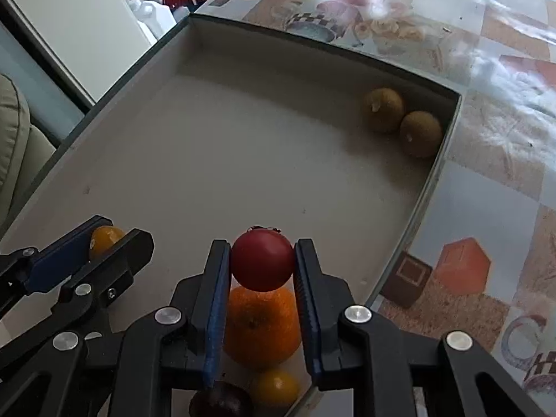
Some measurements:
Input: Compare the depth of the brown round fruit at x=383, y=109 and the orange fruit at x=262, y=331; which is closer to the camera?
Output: The orange fruit.
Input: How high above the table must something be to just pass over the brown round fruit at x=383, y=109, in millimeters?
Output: About 27 mm.
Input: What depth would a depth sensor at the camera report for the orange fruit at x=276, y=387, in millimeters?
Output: About 122 mm.
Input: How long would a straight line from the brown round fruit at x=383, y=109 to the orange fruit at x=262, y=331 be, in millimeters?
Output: About 130 mm.
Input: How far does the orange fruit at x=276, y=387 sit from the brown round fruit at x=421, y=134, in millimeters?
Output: About 143 mm.
